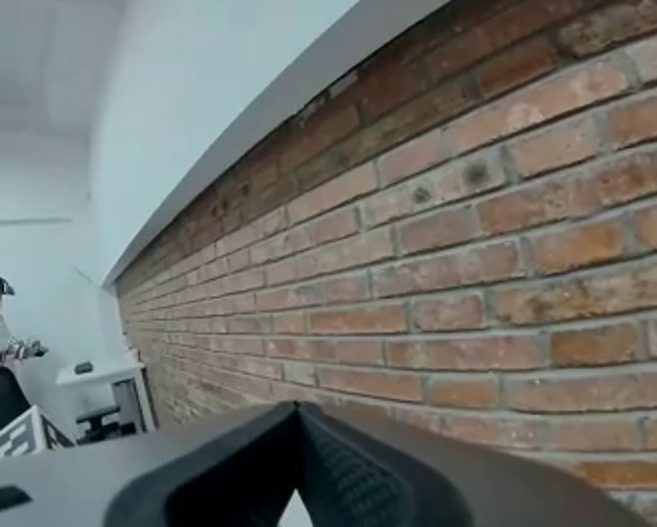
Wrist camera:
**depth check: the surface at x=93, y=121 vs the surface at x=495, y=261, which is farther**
The surface at x=93, y=121

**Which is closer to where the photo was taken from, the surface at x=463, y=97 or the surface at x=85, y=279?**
The surface at x=463, y=97

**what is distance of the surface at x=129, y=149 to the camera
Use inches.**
45.7 in

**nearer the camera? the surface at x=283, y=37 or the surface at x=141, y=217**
The surface at x=283, y=37

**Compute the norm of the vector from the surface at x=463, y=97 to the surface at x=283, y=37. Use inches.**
11.3 in

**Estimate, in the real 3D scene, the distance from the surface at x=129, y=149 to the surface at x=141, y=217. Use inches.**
16.3 in

